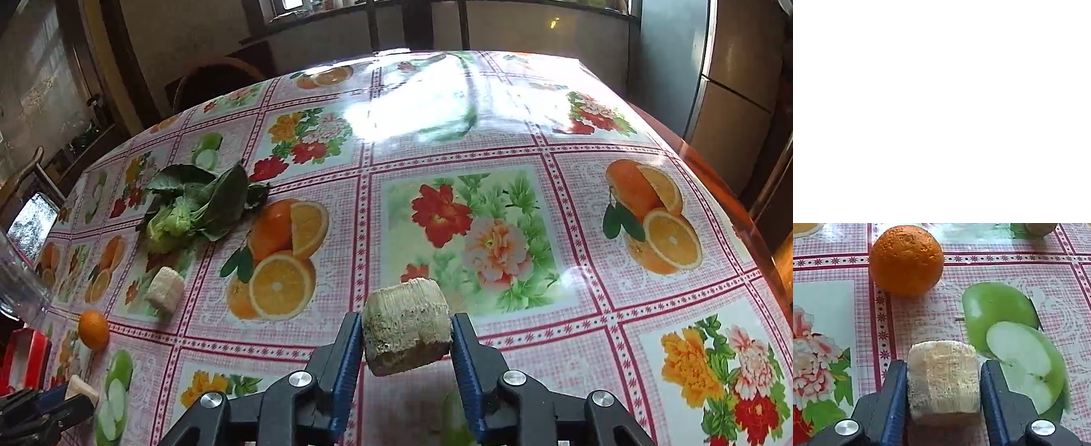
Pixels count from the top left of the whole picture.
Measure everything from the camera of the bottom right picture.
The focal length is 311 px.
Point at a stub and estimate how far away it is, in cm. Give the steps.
Pixel: (943, 383)
Edge pixels: (942, 340), (945, 425)
Span in pixels = √((945 − 942)² + (425 − 340)²) = 85 px
Physical span ≈ 3.2 cm
Distance = focal length × physical span ÷ span in pixels = 311 × 3.2 ÷ 85 = 11.7 cm
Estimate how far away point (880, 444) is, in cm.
7.3
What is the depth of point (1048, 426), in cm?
7.7
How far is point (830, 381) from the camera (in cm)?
12.1
